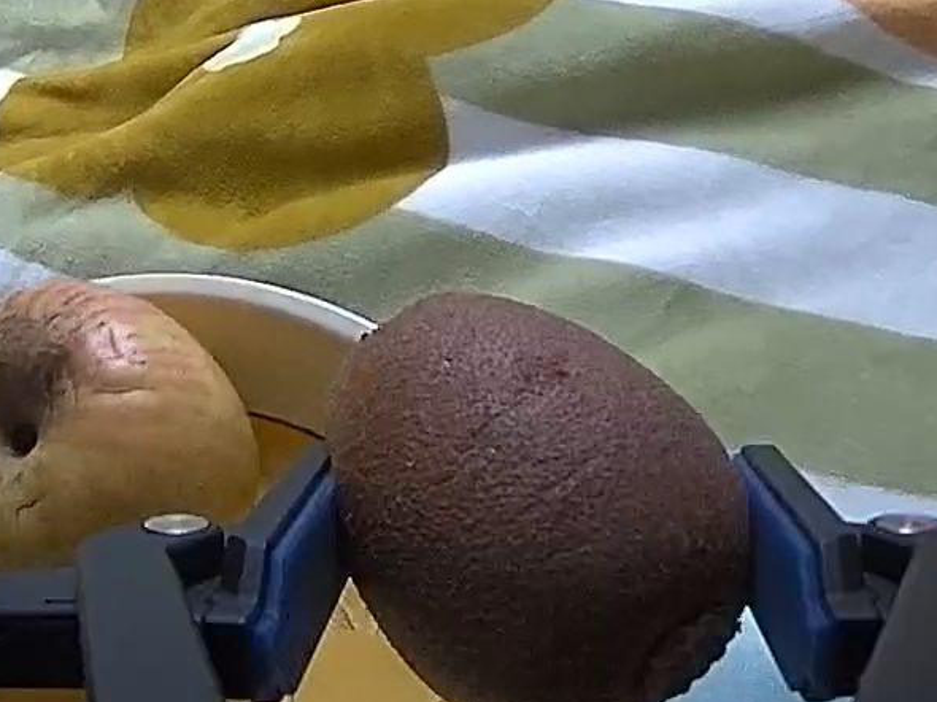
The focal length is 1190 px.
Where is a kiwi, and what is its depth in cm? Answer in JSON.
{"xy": [539, 513], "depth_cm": 11.6}
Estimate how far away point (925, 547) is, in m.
0.095
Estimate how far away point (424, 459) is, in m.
0.121
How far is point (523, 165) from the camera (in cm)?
53.3
